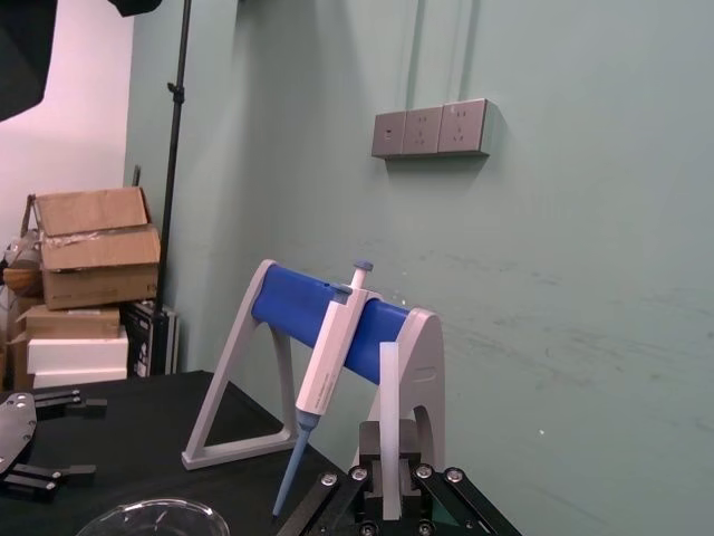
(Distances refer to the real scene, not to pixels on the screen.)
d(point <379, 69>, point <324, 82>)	20 cm
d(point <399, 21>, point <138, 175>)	178 cm
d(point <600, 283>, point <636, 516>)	32 cm
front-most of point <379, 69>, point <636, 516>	point <636, 516>
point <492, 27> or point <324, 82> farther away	point <324, 82>
